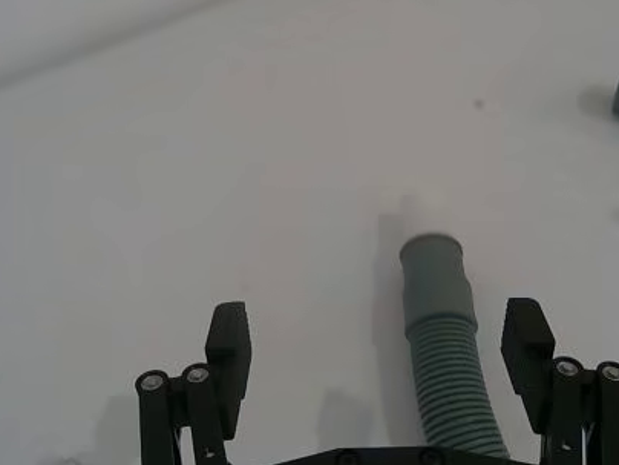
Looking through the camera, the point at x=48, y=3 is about 317 mm away.
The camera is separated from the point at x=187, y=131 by 295 mm.
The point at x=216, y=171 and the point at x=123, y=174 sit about 41 mm from each other.
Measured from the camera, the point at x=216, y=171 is 278 mm away.
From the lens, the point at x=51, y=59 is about 329 mm away.
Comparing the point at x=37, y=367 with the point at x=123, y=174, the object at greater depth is the point at x=123, y=174.
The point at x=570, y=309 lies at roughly 234 mm from the camera.
